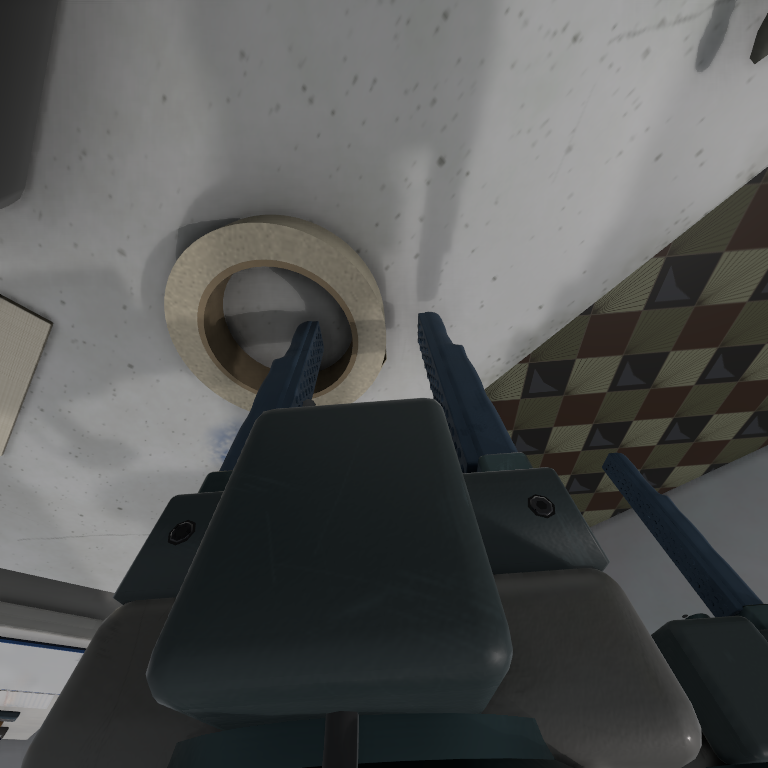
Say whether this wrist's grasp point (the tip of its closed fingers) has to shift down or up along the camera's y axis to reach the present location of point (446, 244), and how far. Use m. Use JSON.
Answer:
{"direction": "up", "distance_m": 0.045}

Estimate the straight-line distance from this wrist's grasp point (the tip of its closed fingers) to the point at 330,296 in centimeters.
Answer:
3.3

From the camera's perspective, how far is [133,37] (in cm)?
11.6

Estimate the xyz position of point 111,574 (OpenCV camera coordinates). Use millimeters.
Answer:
(-316, 221, 358)

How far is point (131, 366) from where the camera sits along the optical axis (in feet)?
0.650

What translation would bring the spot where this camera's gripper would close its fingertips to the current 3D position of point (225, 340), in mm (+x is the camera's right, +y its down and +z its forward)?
(-85, 3, 14)

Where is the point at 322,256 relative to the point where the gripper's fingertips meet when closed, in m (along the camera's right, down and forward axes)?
(-0.020, -0.029, -0.026)

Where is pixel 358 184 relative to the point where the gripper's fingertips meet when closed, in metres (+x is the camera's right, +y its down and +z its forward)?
(-0.004, -0.065, -0.021)

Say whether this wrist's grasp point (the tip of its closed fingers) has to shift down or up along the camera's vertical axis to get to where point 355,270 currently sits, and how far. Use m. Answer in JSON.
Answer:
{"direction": "up", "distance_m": 0.024}

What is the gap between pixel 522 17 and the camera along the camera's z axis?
0.116 meters

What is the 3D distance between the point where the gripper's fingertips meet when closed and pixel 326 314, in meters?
0.033

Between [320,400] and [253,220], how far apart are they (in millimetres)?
99

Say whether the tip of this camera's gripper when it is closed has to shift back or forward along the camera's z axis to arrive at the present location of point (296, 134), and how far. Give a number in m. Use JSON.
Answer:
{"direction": "back", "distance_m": 0.032}

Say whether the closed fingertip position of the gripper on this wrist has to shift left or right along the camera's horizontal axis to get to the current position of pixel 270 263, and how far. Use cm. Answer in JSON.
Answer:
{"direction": "left", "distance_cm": 4.4}

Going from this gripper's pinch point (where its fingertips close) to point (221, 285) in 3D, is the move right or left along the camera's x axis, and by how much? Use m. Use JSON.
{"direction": "left", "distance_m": 0.076}

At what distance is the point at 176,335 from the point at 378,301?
10.6 centimetres

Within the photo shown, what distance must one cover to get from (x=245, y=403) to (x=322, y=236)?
107 mm

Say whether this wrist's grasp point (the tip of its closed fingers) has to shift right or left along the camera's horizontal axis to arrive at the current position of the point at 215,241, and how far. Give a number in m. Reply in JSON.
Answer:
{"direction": "left", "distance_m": 0.066}

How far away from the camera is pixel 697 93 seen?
0.131m

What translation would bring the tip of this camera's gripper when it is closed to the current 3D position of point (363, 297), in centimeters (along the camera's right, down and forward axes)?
(-0.2, -1.4, -1.5)
